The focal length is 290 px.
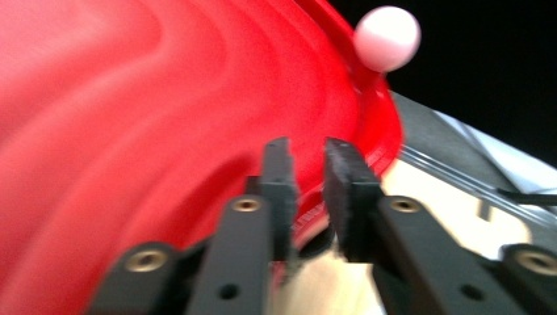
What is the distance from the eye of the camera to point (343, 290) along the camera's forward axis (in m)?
0.402

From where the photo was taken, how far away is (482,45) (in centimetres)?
95.7

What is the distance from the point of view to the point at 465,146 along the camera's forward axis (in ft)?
4.392

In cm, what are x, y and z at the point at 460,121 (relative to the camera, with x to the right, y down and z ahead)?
(77.7, -15.5, 121.1)

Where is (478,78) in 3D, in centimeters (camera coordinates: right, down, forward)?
(73.5, -29.3, 103.9)

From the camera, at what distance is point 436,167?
4.132ft

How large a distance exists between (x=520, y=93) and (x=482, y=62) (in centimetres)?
18.0

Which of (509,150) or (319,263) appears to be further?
(509,150)

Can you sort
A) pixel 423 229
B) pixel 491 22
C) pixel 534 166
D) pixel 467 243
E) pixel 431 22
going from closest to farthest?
1. pixel 423 229
2. pixel 467 243
3. pixel 491 22
4. pixel 431 22
5. pixel 534 166

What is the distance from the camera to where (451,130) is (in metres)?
1.373

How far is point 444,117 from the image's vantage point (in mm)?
1305

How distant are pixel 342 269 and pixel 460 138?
124.7 cm

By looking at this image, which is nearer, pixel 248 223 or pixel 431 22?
pixel 248 223

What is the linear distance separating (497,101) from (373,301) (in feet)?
3.430

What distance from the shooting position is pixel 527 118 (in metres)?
1.057

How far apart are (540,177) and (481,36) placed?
708mm

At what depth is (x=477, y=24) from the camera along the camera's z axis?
3.026 ft

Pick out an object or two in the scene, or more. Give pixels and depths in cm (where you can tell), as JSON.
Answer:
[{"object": "pink knob", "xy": [388, 38], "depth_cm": 15.6}, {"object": "red lid", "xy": [132, 131]}]
